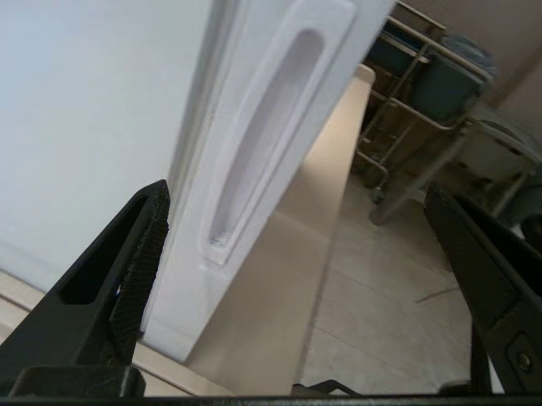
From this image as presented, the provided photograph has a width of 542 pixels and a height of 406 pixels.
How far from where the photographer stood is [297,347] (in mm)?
383

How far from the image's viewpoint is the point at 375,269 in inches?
76.69

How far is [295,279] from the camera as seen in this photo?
439mm

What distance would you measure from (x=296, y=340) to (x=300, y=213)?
0.620ft

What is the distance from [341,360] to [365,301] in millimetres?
349

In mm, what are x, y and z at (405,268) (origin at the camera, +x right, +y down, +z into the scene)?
(747, 369, 2051)

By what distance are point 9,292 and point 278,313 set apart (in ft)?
0.82

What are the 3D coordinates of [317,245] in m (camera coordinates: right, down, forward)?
(0.062, 0.056, 0.492)

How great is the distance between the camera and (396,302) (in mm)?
1864

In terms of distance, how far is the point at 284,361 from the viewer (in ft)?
1.20

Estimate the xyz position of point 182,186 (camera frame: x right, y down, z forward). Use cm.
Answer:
(-4.9, -0.9, 20.2)

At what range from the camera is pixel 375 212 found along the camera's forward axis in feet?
7.15

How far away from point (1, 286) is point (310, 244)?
0.34 m

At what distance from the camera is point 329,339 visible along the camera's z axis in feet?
5.12

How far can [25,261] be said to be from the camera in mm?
283

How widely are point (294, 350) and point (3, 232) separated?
0.28 meters

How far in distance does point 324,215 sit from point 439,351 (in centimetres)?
162.4

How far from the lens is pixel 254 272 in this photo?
0.42 meters
